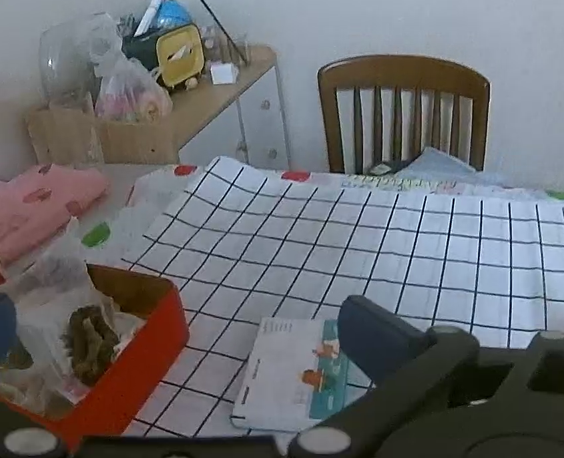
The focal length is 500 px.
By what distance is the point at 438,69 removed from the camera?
43.04 inches

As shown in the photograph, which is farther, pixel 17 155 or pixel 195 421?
pixel 17 155

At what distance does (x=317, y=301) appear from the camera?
0.507m

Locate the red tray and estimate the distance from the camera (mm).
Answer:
(144,369), 404 mm

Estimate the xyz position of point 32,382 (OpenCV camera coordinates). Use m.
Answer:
(-0.205, 0.136, 0.370)

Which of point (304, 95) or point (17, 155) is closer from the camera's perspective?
point (17, 155)

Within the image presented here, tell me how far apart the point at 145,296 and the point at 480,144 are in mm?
915

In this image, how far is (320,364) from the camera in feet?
1.327

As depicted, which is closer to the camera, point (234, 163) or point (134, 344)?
point (134, 344)

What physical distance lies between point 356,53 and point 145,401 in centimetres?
109.6

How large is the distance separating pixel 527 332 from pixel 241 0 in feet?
3.783

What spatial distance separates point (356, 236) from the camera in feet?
1.949

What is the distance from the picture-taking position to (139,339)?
15.54 inches

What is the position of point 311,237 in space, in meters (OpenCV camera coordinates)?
(0.036, 0.010, 0.603)

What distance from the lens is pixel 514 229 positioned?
22.09 inches

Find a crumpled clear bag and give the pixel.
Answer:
[57, 282]

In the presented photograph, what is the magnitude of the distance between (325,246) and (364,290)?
9.1 cm

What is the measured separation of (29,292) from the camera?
450 mm

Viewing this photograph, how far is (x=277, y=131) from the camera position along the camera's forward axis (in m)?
1.348
